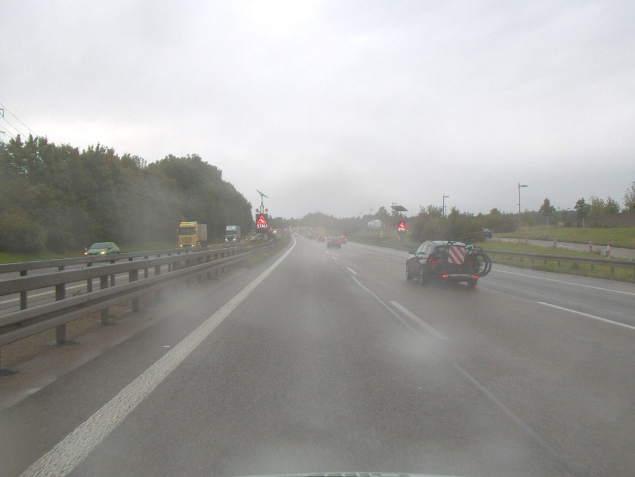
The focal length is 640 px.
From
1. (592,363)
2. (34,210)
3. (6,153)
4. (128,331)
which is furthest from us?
(6,153)

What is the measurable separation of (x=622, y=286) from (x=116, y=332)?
17759 mm

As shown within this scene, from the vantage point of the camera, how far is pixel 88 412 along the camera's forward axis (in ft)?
19.0

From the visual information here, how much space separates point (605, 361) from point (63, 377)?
6.60 metres

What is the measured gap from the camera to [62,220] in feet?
224

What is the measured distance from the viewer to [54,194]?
7255 cm

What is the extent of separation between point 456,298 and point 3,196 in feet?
212

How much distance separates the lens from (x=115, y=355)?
8356mm

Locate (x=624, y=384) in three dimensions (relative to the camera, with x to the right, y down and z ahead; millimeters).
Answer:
(3294, 1495, 6836)

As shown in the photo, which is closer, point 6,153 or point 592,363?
point 592,363

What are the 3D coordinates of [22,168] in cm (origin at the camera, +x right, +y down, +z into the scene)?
(-3391, -764, 7400)

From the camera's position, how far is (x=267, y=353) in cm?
852

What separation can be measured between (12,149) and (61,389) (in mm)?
78091

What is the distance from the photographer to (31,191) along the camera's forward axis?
69732mm

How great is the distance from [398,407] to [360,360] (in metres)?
2.24

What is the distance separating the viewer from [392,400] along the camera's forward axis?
6.15 m

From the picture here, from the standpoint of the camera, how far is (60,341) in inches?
377

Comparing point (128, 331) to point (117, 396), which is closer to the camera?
point (117, 396)

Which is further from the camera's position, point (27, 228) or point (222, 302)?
point (27, 228)

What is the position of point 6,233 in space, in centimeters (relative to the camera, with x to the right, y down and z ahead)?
(-2832, -39, 5878)

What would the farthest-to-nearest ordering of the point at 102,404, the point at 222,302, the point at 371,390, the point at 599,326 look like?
the point at 222,302 > the point at 599,326 > the point at 371,390 > the point at 102,404

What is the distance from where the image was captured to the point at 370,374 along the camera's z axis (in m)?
7.38

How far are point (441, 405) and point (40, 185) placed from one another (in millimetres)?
73363
